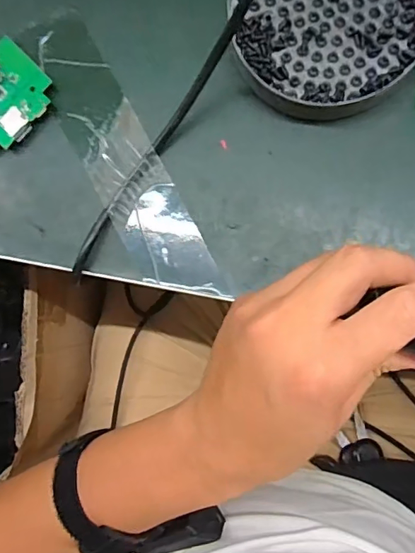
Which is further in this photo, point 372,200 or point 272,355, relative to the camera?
point 372,200

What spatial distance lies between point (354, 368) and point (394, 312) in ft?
0.085

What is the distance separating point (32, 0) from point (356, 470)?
17.56 inches

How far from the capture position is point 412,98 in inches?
11.96

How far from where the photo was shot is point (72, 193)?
1.039ft

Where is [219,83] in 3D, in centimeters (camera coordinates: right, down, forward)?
(0.7, -11.5, 31.0)

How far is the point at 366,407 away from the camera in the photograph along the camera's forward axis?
18.31 inches

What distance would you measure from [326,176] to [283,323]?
5.13 inches

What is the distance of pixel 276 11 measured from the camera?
0.302 meters

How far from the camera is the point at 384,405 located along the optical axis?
0.459 m

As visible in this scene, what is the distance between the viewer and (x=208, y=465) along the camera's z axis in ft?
0.756

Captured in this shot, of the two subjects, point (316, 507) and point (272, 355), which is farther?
point (316, 507)

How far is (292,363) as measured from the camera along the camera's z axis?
0.648 ft

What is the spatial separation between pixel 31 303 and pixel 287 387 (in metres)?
0.285

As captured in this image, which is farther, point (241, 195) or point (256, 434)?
point (241, 195)

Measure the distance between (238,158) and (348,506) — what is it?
0.864 feet

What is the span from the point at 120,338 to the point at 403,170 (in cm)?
30.8

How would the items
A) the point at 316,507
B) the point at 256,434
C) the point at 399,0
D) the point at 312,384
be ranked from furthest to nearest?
1. the point at 316,507
2. the point at 399,0
3. the point at 256,434
4. the point at 312,384

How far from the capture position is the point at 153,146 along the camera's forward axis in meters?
0.306

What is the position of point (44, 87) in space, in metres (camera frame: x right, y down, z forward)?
(-0.103, -0.116, 0.318)

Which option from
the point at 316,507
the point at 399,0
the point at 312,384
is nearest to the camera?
the point at 312,384

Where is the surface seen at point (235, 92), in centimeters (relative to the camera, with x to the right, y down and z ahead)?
(1.6, -10.9, 31.0)

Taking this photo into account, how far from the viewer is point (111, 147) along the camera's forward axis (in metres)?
0.315
